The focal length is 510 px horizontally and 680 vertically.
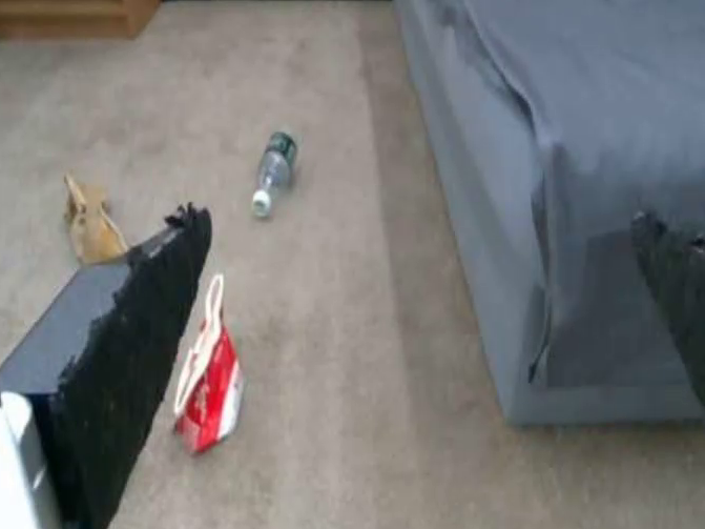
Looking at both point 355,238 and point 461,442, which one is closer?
point 461,442

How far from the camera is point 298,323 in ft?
2.525

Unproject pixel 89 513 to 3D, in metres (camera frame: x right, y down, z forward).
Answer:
(-0.042, 0.030, 0.085)

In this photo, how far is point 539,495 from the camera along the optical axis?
59.5cm

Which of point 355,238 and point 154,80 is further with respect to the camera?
point 154,80

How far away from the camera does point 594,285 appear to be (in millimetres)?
441

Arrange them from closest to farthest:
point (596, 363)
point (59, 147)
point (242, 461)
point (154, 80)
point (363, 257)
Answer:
point (596, 363)
point (242, 461)
point (363, 257)
point (59, 147)
point (154, 80)

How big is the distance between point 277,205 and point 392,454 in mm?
472

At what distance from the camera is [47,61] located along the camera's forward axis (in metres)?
1.411

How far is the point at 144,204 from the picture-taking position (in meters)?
0.967

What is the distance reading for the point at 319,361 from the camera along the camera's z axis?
72.5cm

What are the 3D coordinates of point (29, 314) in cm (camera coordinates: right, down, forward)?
(-47.5, 5.5, 77.6)

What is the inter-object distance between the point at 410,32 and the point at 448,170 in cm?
47.4

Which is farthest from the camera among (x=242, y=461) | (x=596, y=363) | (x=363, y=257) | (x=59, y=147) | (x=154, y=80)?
(x=154, y=80)

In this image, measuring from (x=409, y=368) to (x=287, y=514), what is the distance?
228 millimetres

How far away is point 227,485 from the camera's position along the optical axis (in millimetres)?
601

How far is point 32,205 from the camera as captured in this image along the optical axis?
3.159 feet

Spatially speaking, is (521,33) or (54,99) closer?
(521,33)

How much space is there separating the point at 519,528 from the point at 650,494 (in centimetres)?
16.8

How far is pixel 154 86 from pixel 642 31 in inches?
44.00

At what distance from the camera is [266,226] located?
0.929 m

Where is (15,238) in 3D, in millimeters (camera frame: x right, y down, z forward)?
(-576, -35, 897)

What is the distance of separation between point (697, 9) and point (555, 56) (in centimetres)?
34.7
